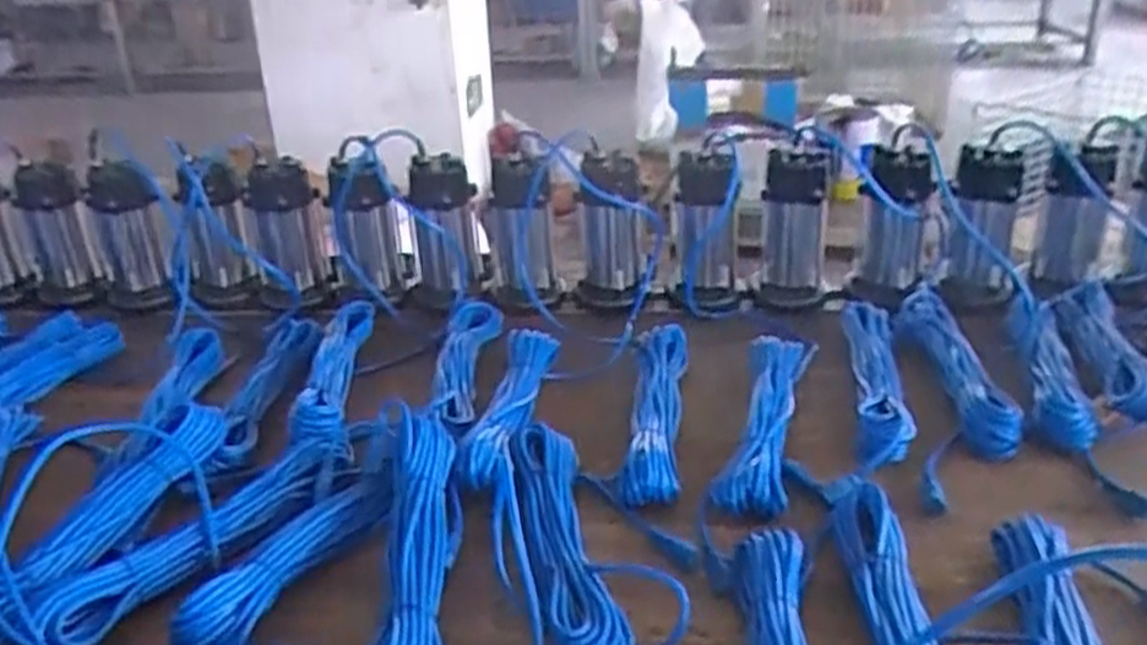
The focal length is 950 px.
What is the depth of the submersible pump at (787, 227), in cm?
134.4
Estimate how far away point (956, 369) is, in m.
1.177
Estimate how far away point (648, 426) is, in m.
1.091
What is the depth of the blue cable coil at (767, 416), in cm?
111.4
